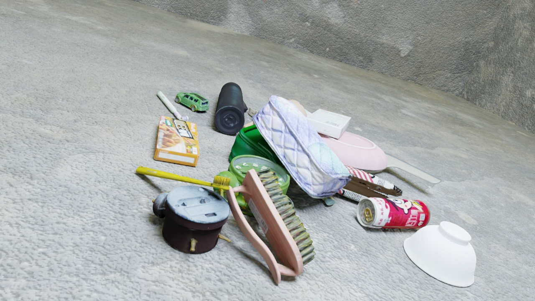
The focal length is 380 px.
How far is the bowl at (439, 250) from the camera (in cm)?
62.9
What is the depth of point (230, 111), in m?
0.929
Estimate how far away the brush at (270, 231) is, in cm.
50.6
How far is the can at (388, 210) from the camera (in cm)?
69.2
